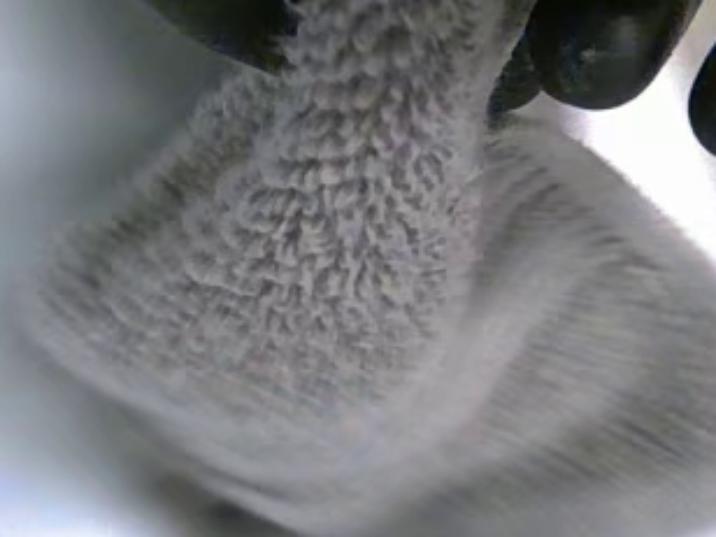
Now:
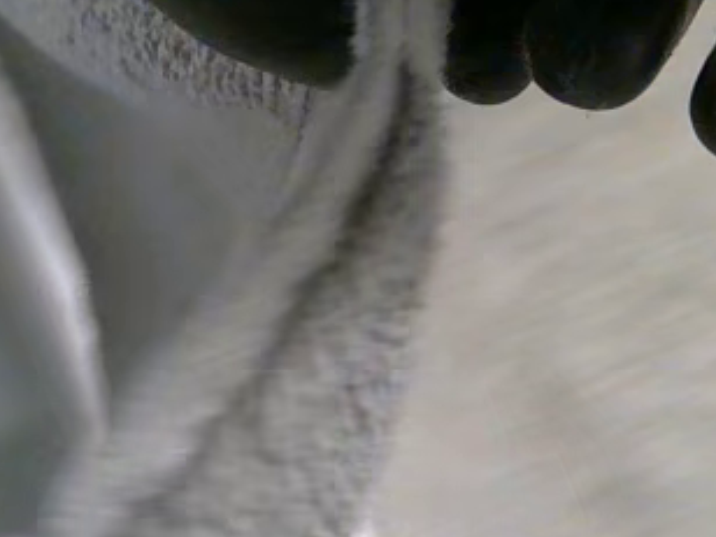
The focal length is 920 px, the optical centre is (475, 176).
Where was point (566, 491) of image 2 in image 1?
out of view
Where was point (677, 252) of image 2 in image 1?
out of view
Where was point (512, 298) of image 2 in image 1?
out of view
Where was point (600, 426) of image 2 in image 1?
out of view
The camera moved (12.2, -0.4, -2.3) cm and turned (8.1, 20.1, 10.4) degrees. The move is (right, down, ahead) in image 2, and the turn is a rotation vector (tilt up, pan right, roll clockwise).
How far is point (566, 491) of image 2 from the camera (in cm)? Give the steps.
Same point in image 1: out of view, so can't triangulate
Depth ≈ 55.9 cm
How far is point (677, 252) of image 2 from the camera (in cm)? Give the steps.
Same point in image 1: out of view, so can't triangulate
Depth ≈ 54.4 cm
